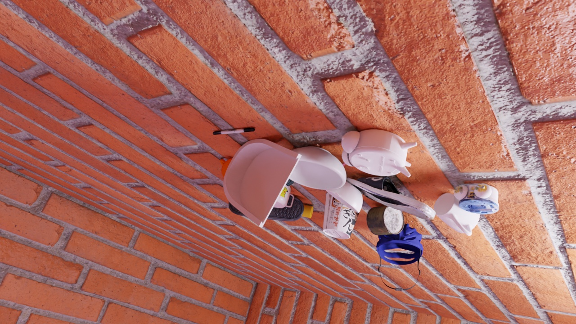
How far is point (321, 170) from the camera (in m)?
1.043
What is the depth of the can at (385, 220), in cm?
126.8
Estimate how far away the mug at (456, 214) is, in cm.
107.0
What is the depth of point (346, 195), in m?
1.133
